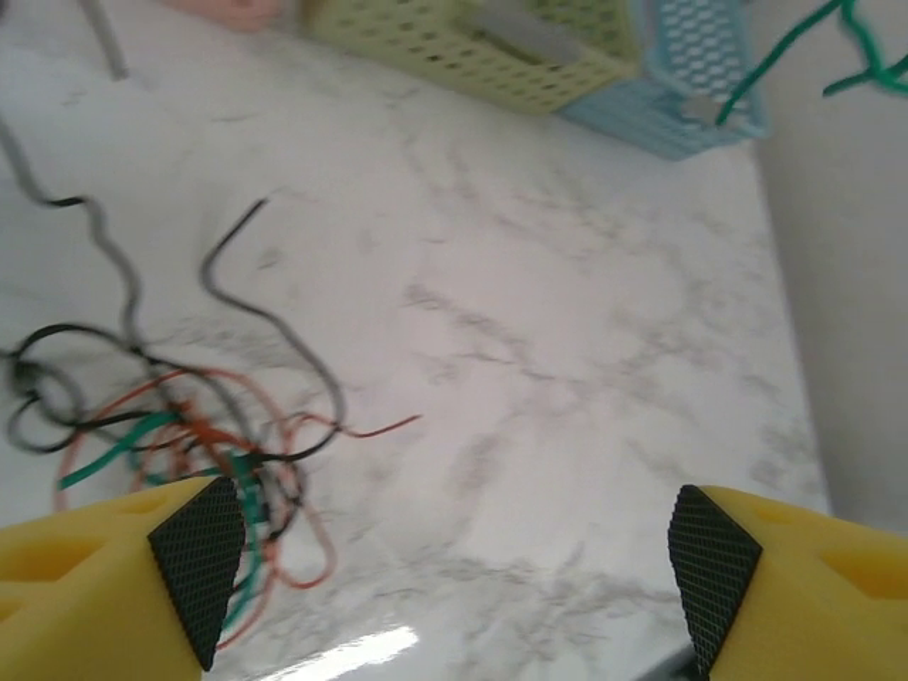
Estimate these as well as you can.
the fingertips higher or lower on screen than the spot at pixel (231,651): higher
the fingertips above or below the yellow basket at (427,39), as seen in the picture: below
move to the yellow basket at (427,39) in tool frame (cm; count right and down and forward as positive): (-2.0, -6.9, 28.4)
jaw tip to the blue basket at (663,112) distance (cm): 43.8
